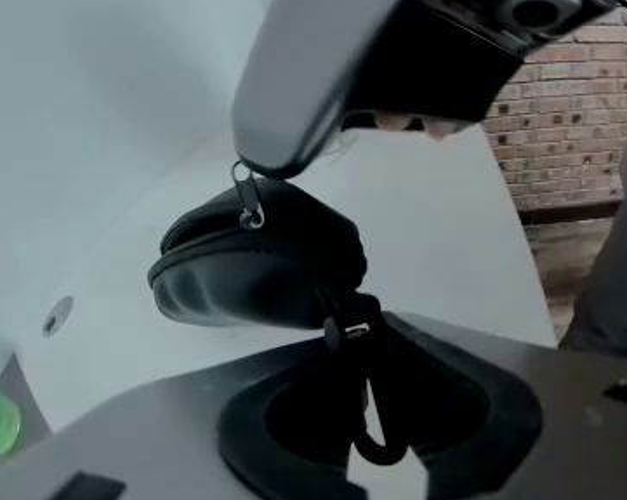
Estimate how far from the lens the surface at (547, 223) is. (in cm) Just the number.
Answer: 80.4
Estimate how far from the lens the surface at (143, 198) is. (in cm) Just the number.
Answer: 47.3
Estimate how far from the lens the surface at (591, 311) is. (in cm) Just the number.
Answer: 28.4
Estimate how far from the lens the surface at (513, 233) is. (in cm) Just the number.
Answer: 15.6
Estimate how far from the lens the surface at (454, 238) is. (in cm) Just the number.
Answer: 17.8
